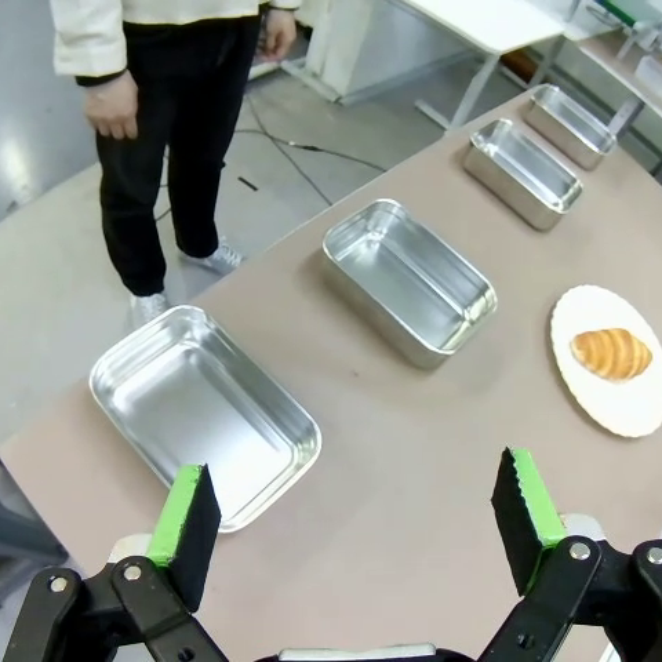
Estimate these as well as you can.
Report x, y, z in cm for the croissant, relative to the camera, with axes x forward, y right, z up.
(56.5, 38.4, -2.1)
